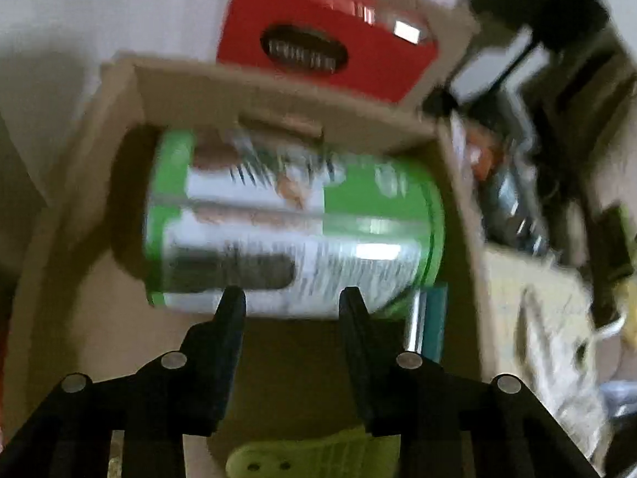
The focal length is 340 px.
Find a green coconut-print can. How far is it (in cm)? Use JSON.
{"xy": [287, 221], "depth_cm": 15.5}
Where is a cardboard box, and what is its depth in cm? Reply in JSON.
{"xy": [82, 313], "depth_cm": 14.6}
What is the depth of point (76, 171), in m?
0.132
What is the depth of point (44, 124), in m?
0.122
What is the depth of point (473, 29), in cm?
42.2
